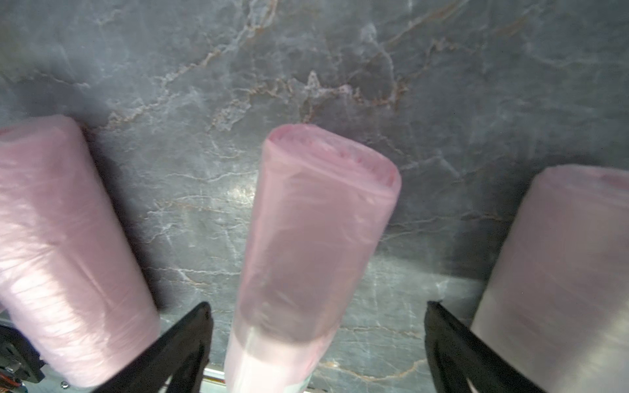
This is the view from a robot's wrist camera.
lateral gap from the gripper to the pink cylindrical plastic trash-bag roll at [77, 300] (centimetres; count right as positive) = -11.6
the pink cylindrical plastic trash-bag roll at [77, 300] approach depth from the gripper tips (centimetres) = 1.0
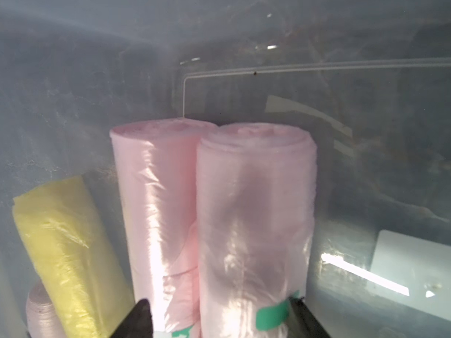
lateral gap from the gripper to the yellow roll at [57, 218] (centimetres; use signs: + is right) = -10.8
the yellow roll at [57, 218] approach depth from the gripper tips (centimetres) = 7.3
